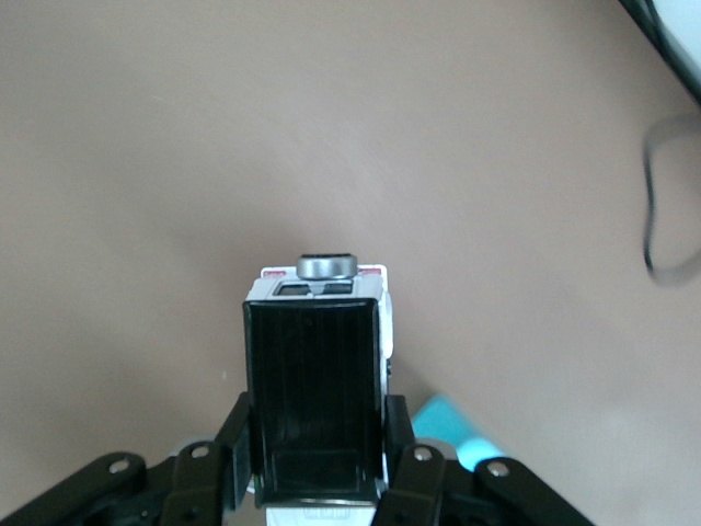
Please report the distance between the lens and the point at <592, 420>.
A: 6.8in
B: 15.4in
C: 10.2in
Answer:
B: 15.4in
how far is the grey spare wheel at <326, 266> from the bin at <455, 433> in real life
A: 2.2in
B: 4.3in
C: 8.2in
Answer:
C: 8.2in
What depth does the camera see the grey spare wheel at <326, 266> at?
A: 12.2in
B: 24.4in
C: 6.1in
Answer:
C: 6.1in
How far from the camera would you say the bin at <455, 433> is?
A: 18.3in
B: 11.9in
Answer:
B: 11.9in
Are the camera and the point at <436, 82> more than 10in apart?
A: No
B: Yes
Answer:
B: Yes
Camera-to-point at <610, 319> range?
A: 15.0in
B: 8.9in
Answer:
A: 15.0in
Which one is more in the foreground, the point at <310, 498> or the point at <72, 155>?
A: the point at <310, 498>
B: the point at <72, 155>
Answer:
A: the point at <310, 498>
